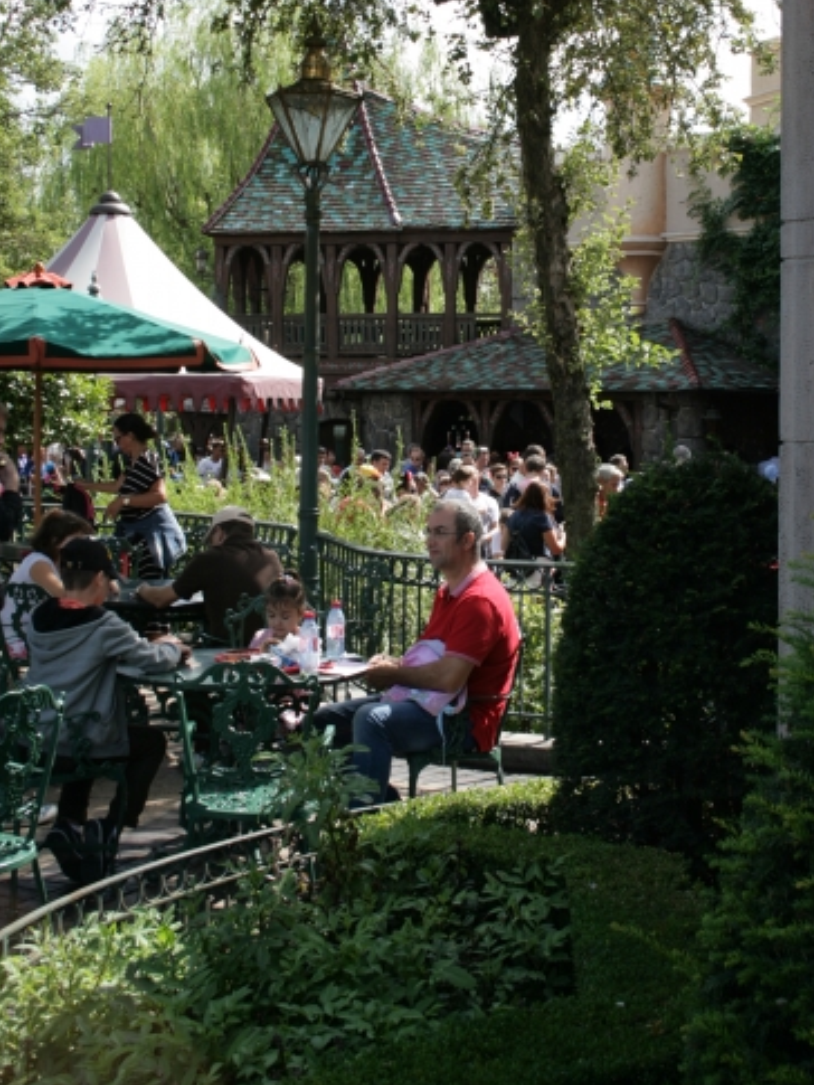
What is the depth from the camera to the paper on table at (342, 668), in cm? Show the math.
Edge pixels: (317, 675), (368, 664)
True span across the line of sight ≈ 23.4 cm
Span in pixels = √((368 − 317)² + (675 − 664)²) = 52 px
Focal length ≈ 1660 px
Depth = focal length × true span ÷ span in pixels = 1660 × 23.4 ÷ 52 = 747.0 cm
